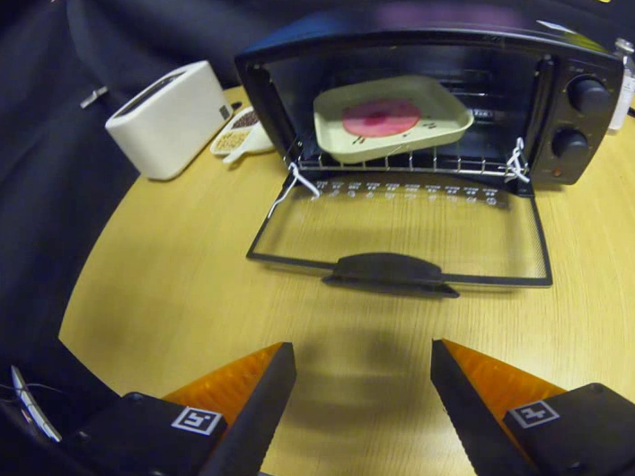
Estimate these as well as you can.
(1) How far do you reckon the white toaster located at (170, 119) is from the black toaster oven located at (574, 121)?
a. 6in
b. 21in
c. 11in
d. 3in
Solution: b.
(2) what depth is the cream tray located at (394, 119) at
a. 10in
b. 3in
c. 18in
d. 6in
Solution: a.
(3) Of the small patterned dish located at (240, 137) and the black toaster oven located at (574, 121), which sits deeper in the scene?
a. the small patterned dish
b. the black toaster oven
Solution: a.
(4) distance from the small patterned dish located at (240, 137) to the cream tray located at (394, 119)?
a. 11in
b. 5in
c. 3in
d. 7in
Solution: a.
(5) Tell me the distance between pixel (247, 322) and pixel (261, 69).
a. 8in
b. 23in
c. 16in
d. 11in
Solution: d.
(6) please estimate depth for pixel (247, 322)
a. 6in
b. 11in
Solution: b.
